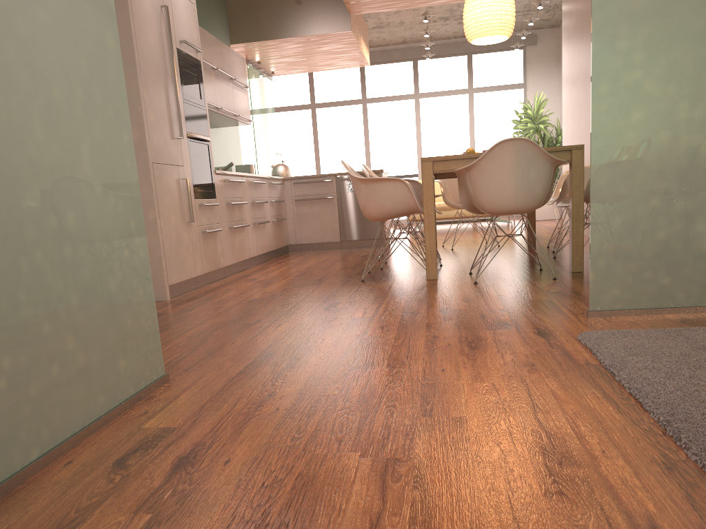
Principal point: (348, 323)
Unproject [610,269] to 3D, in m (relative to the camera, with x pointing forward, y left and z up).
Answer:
(2.59, -1.12, 0.23)

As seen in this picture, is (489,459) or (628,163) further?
(628,163)

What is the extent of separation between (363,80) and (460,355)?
10.8 m

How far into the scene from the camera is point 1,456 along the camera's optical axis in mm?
1323

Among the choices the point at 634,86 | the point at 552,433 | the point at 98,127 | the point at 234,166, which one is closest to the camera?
the point at 552,433

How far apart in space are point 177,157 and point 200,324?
176 centimetres

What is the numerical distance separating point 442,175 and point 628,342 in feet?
13.4

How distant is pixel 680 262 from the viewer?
255 cm

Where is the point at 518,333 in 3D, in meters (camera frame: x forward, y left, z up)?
(2.44, -0.68, -0.04)

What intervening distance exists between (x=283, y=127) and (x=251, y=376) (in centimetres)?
1094

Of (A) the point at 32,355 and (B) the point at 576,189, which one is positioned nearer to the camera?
(A) the point at 32,355

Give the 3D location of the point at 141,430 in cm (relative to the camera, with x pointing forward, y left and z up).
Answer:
(165, 56, -29)

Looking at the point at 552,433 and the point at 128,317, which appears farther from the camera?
the point at 128,317

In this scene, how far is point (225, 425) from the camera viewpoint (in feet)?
5.40

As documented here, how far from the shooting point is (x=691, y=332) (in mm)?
2182

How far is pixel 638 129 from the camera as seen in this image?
246 centimetres

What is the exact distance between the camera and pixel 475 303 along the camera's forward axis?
3.16m

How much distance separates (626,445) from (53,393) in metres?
1.36

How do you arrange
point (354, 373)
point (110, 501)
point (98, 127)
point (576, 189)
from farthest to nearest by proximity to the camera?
point (576, 189) → point (354, 373) → point (98, 127) → point (110, 501)

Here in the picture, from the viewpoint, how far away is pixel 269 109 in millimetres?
9587

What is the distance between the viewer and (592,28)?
2.41 meters

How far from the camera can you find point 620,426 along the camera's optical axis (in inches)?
57.0

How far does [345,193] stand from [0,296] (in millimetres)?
6112
